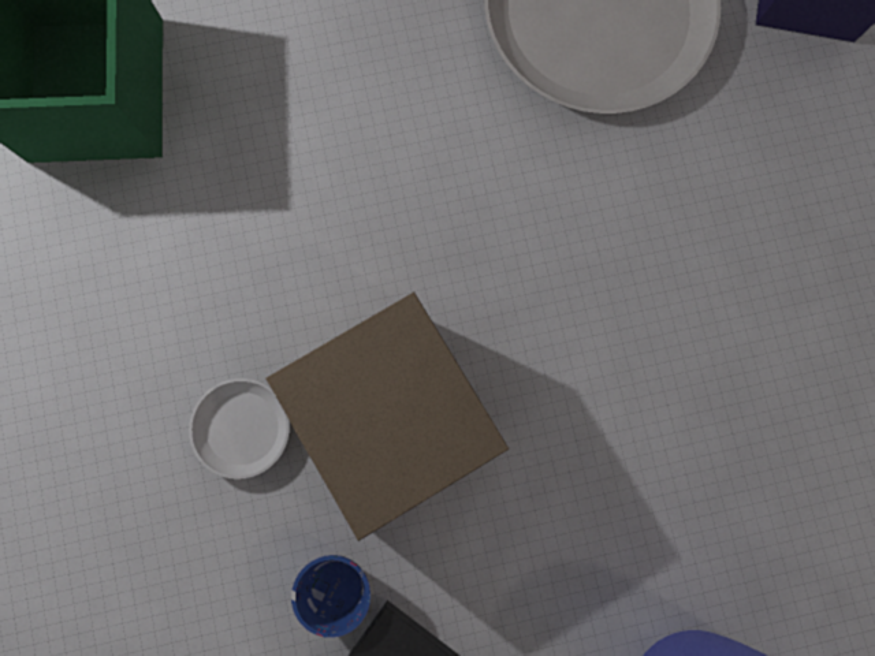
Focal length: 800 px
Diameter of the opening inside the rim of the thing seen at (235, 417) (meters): 0.059
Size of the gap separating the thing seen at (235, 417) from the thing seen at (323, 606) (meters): 0.063
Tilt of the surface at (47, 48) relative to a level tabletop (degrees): 0
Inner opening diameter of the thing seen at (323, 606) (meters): 0.041
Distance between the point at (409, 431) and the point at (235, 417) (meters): 0.132
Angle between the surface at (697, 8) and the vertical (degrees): 64
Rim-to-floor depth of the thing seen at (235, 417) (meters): 0.009
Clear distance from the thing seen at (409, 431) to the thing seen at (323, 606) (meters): 0.017
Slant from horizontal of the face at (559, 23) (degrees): 0
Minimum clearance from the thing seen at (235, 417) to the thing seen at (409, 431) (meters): 0.005
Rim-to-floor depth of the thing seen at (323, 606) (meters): 0.030
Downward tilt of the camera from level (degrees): 81
